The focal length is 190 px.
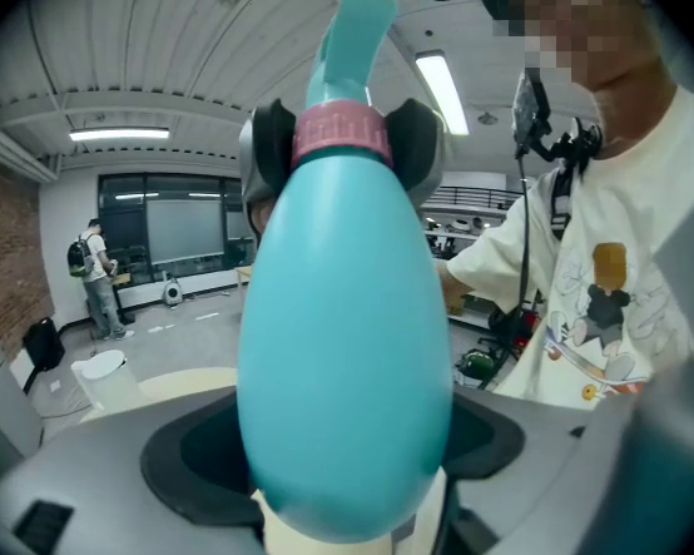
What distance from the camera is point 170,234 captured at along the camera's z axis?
3.147 metres

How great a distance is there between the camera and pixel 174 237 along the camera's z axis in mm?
3222

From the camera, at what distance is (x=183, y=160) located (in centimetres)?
287.9

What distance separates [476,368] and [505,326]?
0.871 m

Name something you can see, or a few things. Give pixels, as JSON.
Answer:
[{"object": "pink collar", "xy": [341, 134]}]

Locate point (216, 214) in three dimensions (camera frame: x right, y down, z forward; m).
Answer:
(-3.094, -1.552, 3.889)

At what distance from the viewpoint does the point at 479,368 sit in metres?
1.677

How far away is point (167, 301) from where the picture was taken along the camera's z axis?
2812mm

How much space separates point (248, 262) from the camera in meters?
4.782

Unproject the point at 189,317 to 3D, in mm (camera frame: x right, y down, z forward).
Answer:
(-2665, 638, 2588)

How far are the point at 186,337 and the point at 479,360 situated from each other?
3.692 meters

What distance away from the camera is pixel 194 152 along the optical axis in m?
2.830

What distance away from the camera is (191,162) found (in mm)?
3009
